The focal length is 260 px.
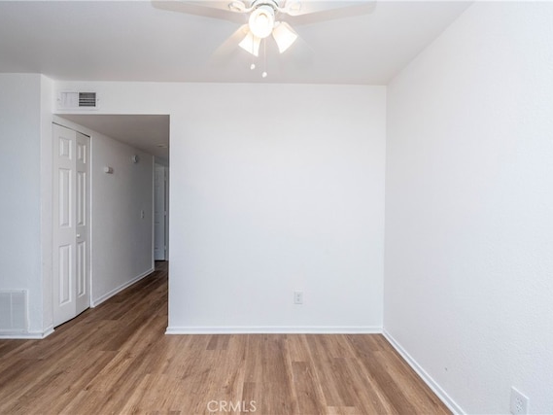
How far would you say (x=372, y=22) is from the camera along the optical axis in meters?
1.71

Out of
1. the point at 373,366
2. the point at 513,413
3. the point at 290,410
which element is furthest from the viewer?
the point at 373,366

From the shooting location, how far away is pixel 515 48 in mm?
1304

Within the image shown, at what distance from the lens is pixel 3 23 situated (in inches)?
65.6

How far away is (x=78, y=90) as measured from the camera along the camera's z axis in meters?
2.50

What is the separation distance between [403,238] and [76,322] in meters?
3.40

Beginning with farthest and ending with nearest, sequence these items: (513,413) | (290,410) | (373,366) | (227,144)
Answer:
(227,144) → (373,366) → (290,410) → (513,413)

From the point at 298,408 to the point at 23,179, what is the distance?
2.97 m

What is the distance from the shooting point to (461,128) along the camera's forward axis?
1.64m

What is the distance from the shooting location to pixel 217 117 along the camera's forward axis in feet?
8.43

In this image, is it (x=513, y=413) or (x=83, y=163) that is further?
(x=83, y=163)

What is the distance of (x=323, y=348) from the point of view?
2.34 metres

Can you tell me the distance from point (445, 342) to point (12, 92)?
13.3ft

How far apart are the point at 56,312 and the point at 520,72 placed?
401 cm

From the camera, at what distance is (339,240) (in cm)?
263

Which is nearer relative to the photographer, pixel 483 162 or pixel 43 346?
pixel 483 162

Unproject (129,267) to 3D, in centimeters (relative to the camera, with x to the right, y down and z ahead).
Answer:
(-229, 94, 403)

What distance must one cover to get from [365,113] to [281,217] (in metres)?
1.33

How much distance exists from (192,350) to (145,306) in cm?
129

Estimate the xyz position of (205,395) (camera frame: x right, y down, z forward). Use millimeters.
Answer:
(-473, 1242, 1732)

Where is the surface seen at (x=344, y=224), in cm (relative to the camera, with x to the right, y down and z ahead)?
(67, 16, 263)

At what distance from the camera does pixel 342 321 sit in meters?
2.65
